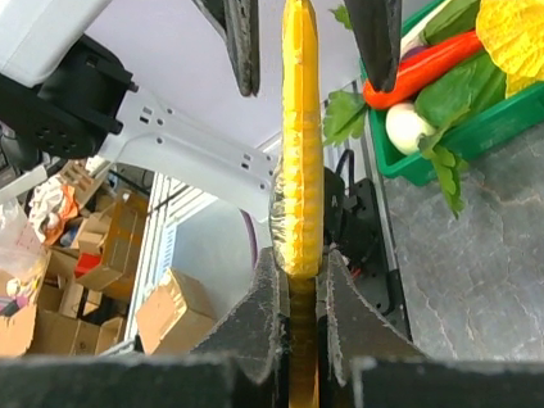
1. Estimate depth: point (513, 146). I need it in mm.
Point (513, 146) sits about 536 mm away.
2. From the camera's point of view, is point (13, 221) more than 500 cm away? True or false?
false
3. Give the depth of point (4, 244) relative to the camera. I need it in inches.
Point (4, 244) sits about 98.1 in away.
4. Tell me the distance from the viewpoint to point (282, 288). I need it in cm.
Approximately 11.8 cm.
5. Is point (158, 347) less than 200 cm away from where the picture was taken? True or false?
true
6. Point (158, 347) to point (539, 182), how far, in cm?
I get 55.9 cm.
